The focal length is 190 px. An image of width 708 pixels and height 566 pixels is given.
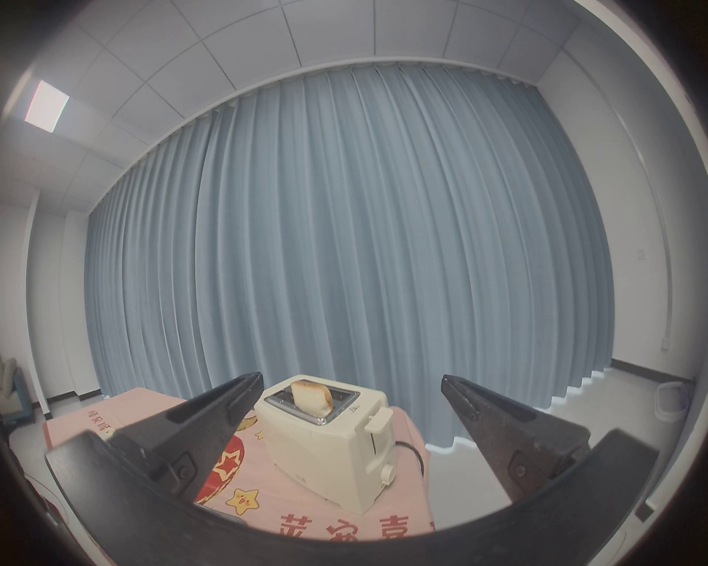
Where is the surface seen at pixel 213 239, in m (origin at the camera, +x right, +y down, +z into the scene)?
(-0.893, -0.275, 1.031)

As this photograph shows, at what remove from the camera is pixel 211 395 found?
0.197 feet

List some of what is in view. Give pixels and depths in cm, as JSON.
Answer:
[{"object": "bread", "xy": [311, 396], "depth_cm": 25.6}, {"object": "toaster", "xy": [331, 449], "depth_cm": 18.8}]

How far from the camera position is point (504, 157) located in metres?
0.900

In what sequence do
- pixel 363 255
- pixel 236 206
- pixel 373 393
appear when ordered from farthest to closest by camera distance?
1. pixel 236 206
2. pixel 363 255
3. pixel 373 393

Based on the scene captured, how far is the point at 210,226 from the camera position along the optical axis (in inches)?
40.49

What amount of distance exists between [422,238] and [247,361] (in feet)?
3.849

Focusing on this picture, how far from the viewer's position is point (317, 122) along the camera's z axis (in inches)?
39.51

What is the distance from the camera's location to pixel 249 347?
38.60 inches

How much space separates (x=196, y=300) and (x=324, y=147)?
121.8 centimetres

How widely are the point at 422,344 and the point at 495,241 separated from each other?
2.317 ft

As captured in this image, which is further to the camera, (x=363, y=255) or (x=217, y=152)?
(x=217, y=152)

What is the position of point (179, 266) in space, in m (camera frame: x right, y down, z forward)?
(-1.194, -0.115, 1.026)

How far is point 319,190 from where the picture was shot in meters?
0.977

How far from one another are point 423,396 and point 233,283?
1260 millimetres

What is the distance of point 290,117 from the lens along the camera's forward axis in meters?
1.016

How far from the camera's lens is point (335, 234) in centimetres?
98.6

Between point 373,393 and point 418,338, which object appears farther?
point 418,338
